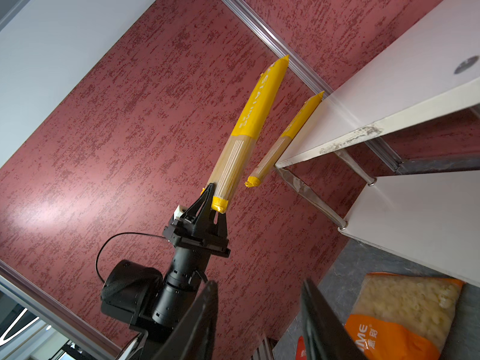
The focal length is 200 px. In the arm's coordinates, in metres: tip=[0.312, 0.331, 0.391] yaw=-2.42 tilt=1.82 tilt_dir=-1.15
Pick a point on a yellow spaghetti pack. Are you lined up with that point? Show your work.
Yellow spaghetti pack: pixel (398, 323)
Where the gripper would land, going straight down: below the picture
Error right in the picture ≈ 0.008 m
Error up in the picture ≈ 0.221 m
Picture right, in the arm's axes = (cos(yaw), sin(yaw)) = (cos(-2.42), sin(-2.42)) = (-0.751, -0.661)
Picture up, in the arm's axes = (-sin(yaw), cos(yaw)) = (0.661, -0.751)
Move = error right × picture right + error up × picture up = 0.008 × (-0.751, -0.661) + 0.221 × (0.661, -0.751) = (0.140, -0.171) m
Target = tip + move = (0.312, 0.331) + (0.140, -0.171) = (0.452, 0.160) m
Distance to move = √(0.140² + (-0.171)²) = 0.221 m
Lined up (within 0.02 m)? 0.221 ≥ 0.02, so no
